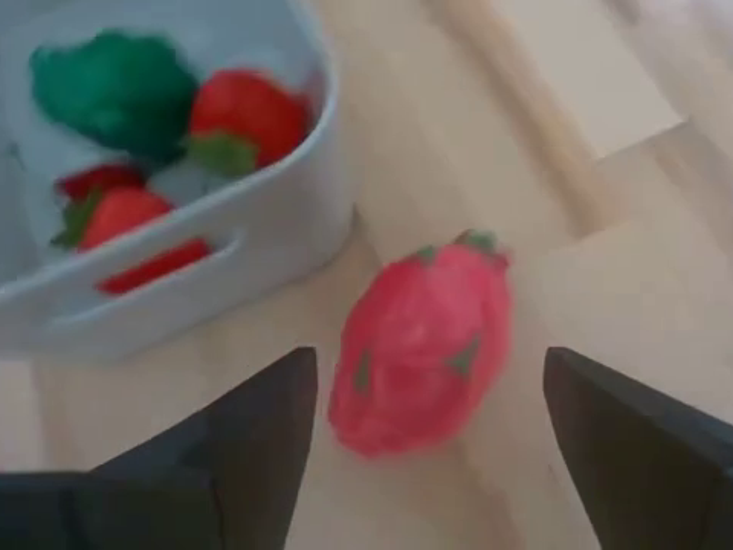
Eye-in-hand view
(1) Gripper-to-green toy vegetable seen at (115,86) alignment offset, please. (in cm)
Solution: 10.5 to the left, then 5.8 up
(2) How far must I translate sideways so my jaws align with the red toy fruit seen at (428,327) (cm)?
Solution: 0.1 to the left
(3) If the end effector should aim straight at the red strawberry seen at (248,127), what in-plane move is needed (cm)?
Solution: 6.0 to the left, then 4.4 up
(4) Going 4 cm along the direction the fingers point: short of the red toy fruit seen at (428,327) still? Write 1 for yes and 0 for no.
Solution: 0
(5) Determine the axial distance between the fingertips and the green toy vegetable seen at (115,86). (in cm)
Solution: 8.2
